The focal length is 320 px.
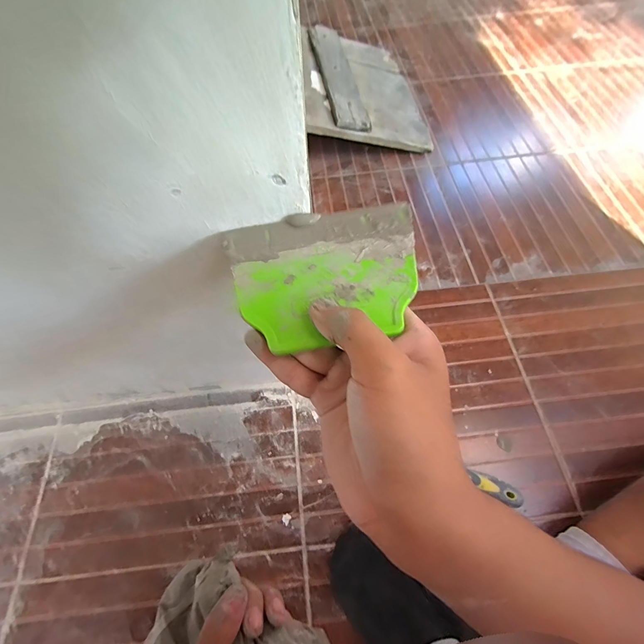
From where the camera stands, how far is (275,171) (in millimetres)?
193

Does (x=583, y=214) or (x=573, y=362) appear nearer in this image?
(x=573, y=362)

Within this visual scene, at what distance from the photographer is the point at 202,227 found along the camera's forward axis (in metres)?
0.23

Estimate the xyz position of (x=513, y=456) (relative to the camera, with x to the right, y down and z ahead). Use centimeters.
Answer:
(29.8, 21.0, 49.9)

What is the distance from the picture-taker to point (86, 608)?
1.408 feet

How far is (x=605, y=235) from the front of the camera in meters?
0.72

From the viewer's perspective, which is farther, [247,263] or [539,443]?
[539,443]

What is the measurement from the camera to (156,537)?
1.502 ft

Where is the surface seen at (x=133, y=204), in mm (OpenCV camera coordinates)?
(-118, -73, 201)

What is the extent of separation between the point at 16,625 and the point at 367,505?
59.3 cm

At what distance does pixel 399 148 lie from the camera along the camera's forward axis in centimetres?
83.3

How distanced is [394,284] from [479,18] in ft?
5.11

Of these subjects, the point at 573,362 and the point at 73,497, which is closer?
the point at 73,497

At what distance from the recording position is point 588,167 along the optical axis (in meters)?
0.82

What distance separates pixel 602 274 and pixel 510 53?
900 millimetres

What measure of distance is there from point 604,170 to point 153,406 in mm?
1163

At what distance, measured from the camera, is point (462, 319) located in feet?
2.01

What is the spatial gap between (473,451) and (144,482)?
512 millimetres

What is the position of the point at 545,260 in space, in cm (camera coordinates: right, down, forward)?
(48.7, -13.3, 69.8)

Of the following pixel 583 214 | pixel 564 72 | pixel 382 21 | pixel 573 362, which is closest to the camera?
pixel 573 362

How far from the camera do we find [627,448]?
49.5 cm

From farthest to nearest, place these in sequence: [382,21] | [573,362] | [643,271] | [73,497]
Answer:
[382,21] → [643,271] → [573,362] → [73,497]

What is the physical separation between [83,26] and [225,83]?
0.175 ft
